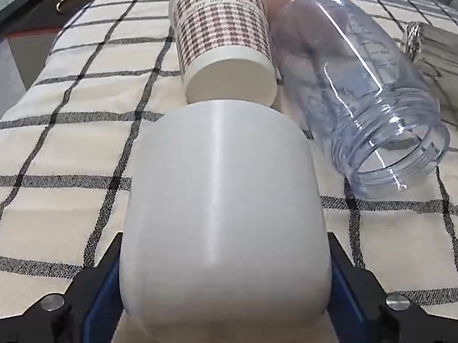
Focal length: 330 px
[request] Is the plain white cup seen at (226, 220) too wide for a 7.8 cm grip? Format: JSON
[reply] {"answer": false}
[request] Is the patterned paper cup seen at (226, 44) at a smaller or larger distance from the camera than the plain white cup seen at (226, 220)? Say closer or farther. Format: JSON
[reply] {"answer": "farther"}
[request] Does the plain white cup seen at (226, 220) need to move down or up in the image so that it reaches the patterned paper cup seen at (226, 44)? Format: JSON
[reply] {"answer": "up"}
